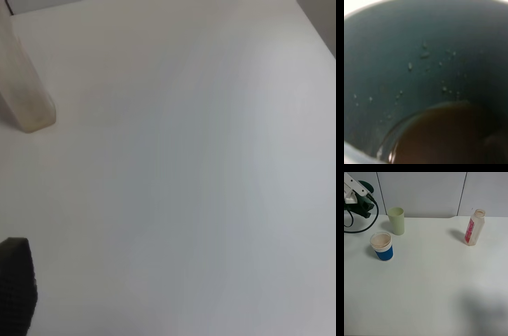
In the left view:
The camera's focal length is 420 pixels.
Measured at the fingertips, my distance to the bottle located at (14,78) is 38.5 cm.
